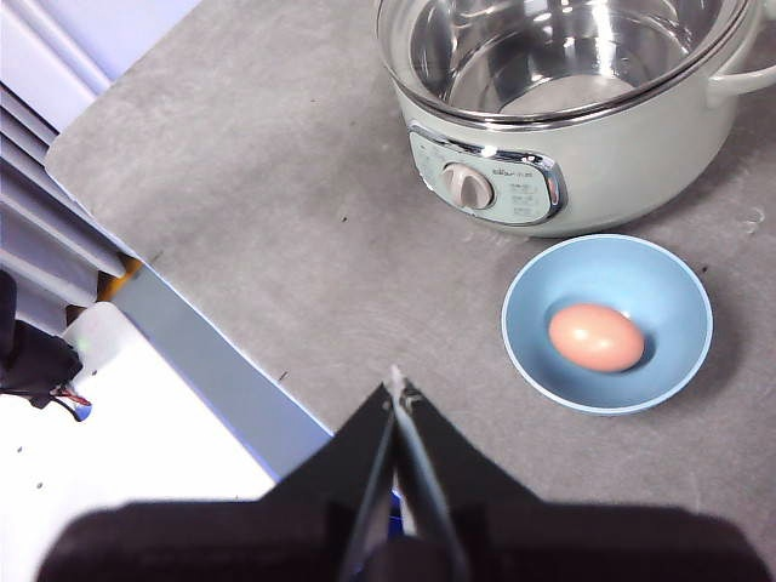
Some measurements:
Input: is the egg at (595, 336) thinner than 20 mm across
Yes or no?
Output: No.
Input: How far off is the egg at (595, 336) from whoever took this picture? Answer in mm. Just the number.
Output: 349
